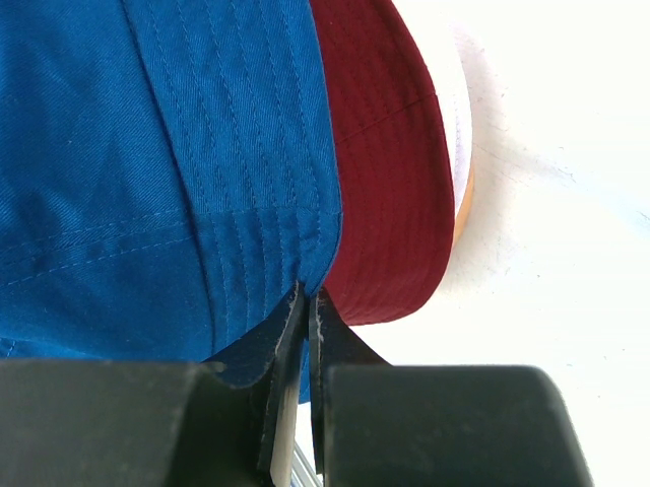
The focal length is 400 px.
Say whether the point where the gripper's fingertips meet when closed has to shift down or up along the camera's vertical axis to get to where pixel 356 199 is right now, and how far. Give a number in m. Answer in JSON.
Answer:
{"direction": "up", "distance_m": 0.036}

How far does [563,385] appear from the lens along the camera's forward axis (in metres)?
0.221

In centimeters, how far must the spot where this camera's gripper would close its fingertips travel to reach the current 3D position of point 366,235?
3.2

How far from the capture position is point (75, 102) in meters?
0.122

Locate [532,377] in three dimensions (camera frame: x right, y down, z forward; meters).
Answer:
(0.018, 0.011, 0.034)

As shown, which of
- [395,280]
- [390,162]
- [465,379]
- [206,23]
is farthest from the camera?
[395,280]

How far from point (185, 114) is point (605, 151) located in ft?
0.628

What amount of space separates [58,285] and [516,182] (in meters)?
0.225

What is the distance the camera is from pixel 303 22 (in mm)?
115

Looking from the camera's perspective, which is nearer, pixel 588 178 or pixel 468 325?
pixel 588 178

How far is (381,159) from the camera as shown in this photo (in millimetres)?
151

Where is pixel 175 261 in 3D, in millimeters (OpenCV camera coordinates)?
(-51, 4, 135)

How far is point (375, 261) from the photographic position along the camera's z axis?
0.538 ft

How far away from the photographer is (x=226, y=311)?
0.144 meters

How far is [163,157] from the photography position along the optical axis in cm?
12.8

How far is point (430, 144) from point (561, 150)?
3.88 inches

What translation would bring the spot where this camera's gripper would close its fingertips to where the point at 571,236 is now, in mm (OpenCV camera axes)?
(136, -23, 58)

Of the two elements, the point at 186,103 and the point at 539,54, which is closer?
the point at 186,103

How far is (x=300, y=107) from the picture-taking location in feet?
0.406

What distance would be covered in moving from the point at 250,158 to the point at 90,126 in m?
0.051

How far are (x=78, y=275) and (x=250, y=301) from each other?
0.185 ft

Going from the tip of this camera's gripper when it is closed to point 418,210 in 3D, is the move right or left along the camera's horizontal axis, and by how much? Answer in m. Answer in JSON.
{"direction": "right", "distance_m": 0.045}

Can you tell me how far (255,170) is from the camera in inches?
5.15

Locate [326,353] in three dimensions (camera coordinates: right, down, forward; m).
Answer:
(0.000, 0.022, 0.083)

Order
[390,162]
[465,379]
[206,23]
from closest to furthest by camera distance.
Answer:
1. [465,379]
2. [206,23]
3. [390,162]

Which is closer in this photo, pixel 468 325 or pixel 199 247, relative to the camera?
pixel 199 247

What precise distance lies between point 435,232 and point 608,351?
4.67 inches
